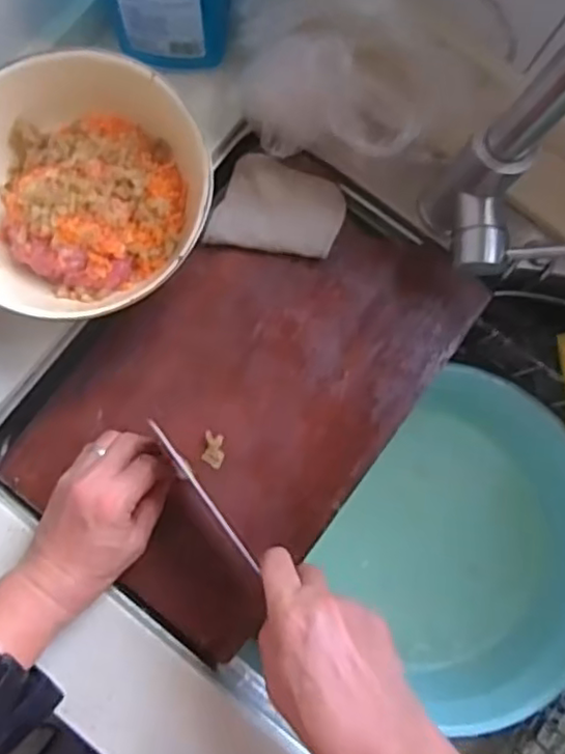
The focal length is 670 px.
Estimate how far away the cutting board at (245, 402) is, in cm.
54.7
